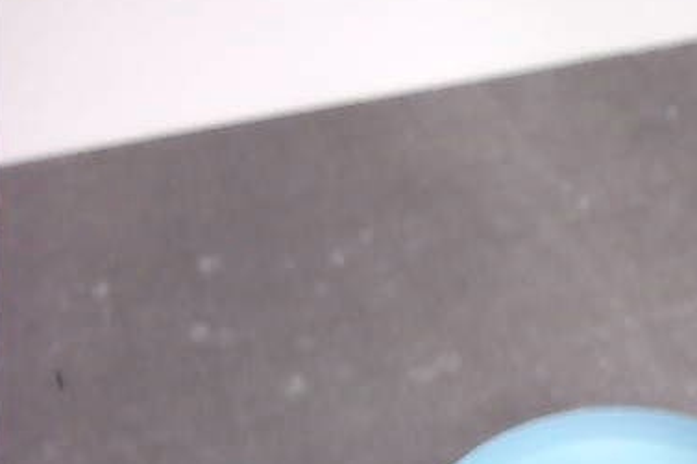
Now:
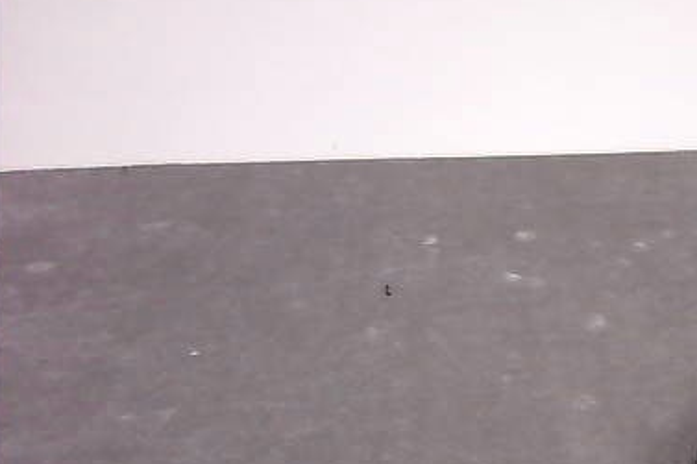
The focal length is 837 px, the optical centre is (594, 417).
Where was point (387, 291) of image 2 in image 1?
[59, 380]
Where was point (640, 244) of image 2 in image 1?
[337, 258]
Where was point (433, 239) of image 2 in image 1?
[105, 287]
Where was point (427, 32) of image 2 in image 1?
[47, 13]
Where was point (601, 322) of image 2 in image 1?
[300, 385]
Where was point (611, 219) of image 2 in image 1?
[304, 221]
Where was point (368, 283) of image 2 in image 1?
[36, 372]
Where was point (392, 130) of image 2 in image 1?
[36, 126]
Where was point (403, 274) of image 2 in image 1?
[75, 350]
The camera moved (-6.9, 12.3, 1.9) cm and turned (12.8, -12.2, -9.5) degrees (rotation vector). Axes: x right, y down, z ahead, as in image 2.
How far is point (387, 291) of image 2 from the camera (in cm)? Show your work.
Match in image 1: (59, 380)
Lens distortion: small
Corrected for the turn = (59, 380) rotated by (-12.8, 12.2, 9.5) degrees = (278, 496)
Disparity in y = 496 - 291 = 205 px
Pixels from centre = 496 - 417 = 79 px
Depth = (focal length * move down - pixels from centre * move ahead) / disparity = (837 * 12.3 - 79 * 1.9) / 205 = (10295.1 - 150.1) / 205 = 10145 / 205 = 49.5 cm
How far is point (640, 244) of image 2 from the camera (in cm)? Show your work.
Match in image 1: (337, 258)
Lens distortion: small
Corrected for the turn = (337, 258) rotated by (-12.8, 12.2, 9.5) degrees = (538, 426)
Disparity in y = 426 - 244 = 182 px
Pixels from centre = 426 - 417 = 9 px
Depth = (focal length * move down - pixels from centre * move ahead) / disparity = (837 * 12.3 - 9 * 1.9) / 182 = (10295.1 - 17.1) / 182 = 10278 / 182 = 56.5 cm
